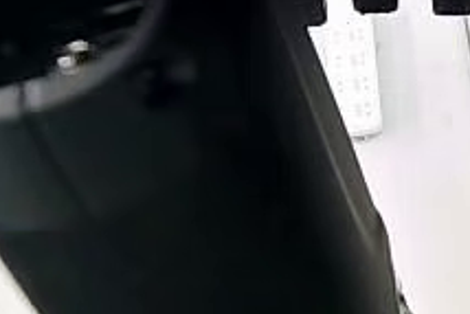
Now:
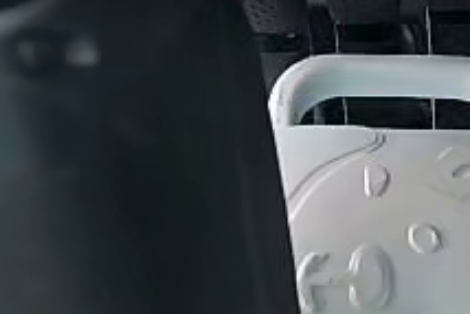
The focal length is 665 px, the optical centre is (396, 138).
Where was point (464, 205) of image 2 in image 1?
out of view
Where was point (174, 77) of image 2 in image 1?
on the gripper
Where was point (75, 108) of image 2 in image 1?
on the gripper
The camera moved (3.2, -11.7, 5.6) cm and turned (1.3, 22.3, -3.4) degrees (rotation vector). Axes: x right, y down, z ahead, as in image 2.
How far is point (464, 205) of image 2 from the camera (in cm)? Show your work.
In image 1: out of view, so can't triangulate
Depth by eye ≈ 9.2 cm
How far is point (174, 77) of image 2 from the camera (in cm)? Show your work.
In image 1: it moves with the camera, so can't triangulate
Depth by eye ≈ 4.9 cm
